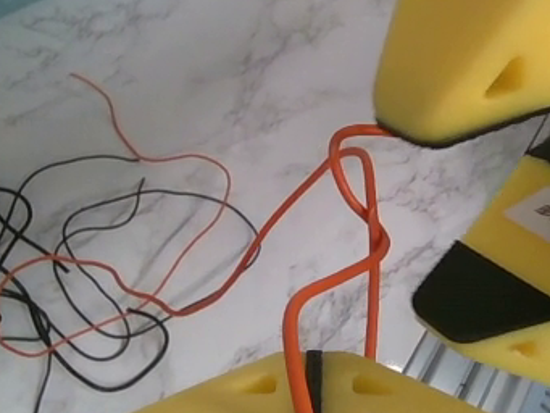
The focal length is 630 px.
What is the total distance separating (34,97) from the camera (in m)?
0.443

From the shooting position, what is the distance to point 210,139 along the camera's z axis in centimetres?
47.0

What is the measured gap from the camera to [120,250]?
1.367 ft

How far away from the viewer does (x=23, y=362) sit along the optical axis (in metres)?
0.374

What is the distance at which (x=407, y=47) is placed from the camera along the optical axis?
9.0cm

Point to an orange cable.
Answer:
(294,328)

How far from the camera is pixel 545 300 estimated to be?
10.8cm

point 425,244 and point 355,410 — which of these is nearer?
point 355,410

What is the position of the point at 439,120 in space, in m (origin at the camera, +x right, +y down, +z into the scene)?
(0.022, -0.011, 0.083)

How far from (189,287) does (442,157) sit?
9.76 inches

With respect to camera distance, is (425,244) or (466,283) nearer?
(466,283)

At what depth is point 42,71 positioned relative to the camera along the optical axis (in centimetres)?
45.3

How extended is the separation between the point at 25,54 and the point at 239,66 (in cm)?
15.9

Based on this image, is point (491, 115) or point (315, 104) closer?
point (491, 115)

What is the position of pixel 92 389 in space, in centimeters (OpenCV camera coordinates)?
(-10.7, 10.8, 37.8)

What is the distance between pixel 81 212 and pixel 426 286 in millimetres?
339

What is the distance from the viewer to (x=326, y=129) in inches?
19.93

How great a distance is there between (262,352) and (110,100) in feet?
0.685
